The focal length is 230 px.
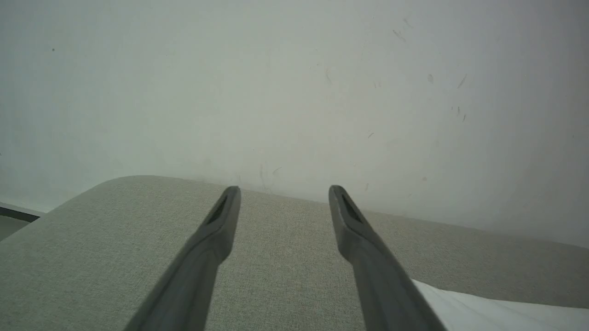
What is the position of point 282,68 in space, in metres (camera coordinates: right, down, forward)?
(-0.021, -0.175, 0.433)

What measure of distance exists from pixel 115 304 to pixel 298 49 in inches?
17.25

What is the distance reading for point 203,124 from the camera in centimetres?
49.1

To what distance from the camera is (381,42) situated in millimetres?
403

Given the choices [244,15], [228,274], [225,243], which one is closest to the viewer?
[225,243]

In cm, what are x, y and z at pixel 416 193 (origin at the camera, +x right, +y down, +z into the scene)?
(29.0, 8.1, 52.6)

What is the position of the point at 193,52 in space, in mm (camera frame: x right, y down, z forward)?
(-195, -209, 437)

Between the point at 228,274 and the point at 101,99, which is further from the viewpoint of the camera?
the point at 101,99

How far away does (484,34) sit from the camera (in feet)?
1.288

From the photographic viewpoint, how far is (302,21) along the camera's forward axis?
39.9 centimetres

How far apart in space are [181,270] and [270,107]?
0.424m

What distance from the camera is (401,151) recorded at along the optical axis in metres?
0.484

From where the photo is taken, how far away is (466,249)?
1.052 feet

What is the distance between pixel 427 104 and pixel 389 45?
14.0cm

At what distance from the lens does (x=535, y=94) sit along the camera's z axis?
1.395ft

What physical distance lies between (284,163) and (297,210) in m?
0.160

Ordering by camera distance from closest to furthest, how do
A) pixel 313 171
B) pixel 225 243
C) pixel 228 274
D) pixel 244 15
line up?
1. pixel 225 243
2. pixel 228 274
3. pixel 244 15
4. pixel 313 171

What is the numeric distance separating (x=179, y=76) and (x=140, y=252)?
0.347 m

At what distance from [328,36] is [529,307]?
0.472 metres

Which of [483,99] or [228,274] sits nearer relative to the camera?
[228,274]

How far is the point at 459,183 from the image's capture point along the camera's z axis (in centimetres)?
50.8

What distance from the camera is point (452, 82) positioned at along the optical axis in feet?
1.385

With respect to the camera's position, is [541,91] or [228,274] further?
[541,91]
